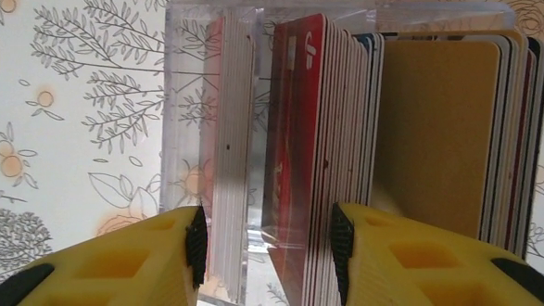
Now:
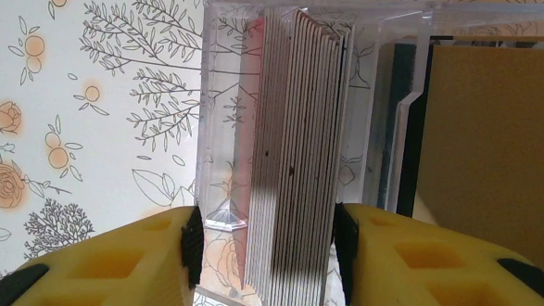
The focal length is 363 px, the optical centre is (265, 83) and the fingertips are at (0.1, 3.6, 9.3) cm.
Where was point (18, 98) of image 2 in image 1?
out of view
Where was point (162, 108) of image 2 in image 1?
[117, 110]
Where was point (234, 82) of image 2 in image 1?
[187, 82]
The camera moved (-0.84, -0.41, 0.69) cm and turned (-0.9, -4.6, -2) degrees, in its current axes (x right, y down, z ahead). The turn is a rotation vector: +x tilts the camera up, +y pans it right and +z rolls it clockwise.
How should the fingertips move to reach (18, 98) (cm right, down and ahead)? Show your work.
Match in image 1: out of view, so can't triangulate
Depth by eye ≈ 19.7 cm
Right of the camera ≈ -13.6 cm
Down from the camera ≈ 0.9 cm
Offset = (right, down, depth) − fingertips = (-13.6, 0.9, 19.7) − (0.1, 3.6, 9.3) = (-13.7, -2.7, 10.4) cm
Between the fingers? no
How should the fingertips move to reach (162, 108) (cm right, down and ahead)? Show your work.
Match in image 1: (117, 110)
Lens distortion: small
With the camera's turn undone = (117, 110) rotated by (0.9, 4.6, 2) degrees = (149, 99)
Disparity in x = 149 − 162 = -13 px
Pixels from centre = 149 − 265 = -116 px
Depth = (focal length × move right − pixels from centre × move ahead) ÷ disparity = (363 × (-0.84) − (-116) × 0.69) ÷ (-13) = (-304.92 − (-80.04)) ÷ (-13) = -224.88 ÷ (-13) = 17.3 cm
Right of the camera = (x − centre x) × depth ÷ focal length = (162 − 265) × 17.3 ÷ 363 = -4.9 cm
Down from the camera = (y − centre y) × depth ÷ focal length = (108 − 83) × 17.3 ÷ 363 = 1.2 cm
Offset = (right, down, depth) − fingertips = (-4.9, 1.2, 17.3) − (0.1, 3.6, 9.3) = (-5.0, -2.4, 8.0) cm
Between the fingers? no
